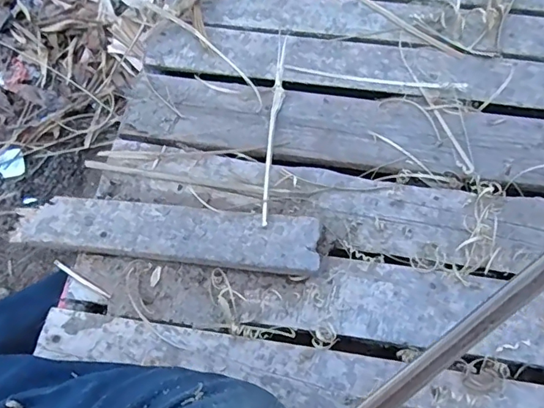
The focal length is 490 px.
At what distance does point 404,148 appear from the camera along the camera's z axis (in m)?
0.538

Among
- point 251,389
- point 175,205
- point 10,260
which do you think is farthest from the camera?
point 10,260

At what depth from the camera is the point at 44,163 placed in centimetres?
89.6

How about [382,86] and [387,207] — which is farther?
[382,86]

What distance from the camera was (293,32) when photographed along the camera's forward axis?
0.624 meters

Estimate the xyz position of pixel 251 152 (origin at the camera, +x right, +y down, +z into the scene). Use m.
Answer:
(-0.023, -0.056, 0.530)

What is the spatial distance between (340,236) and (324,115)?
0.152 metres

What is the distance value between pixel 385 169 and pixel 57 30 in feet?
2.655

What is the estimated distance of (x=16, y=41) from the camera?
979 mm

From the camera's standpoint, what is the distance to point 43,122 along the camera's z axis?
904mm

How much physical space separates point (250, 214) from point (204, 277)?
3.03 inches

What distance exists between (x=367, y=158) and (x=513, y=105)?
19.4cm

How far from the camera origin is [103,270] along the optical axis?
0.459 meters

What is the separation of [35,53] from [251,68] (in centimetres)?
61.9

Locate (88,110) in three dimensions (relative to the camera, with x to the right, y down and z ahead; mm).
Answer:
(-356, -181, 936)

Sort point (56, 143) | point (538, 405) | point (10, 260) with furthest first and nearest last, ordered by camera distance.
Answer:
1. point (56, 143)
2. point (10, 260)
3. point (538, 405)

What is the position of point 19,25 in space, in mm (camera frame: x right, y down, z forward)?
(-521, -368, 993)

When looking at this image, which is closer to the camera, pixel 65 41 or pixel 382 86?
pixel 382 86

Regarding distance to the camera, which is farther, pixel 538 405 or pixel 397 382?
pixel 538 405

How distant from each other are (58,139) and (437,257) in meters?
0.728

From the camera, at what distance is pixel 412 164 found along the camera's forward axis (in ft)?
1.727

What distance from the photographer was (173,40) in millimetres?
605

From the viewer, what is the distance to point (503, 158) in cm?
52.7
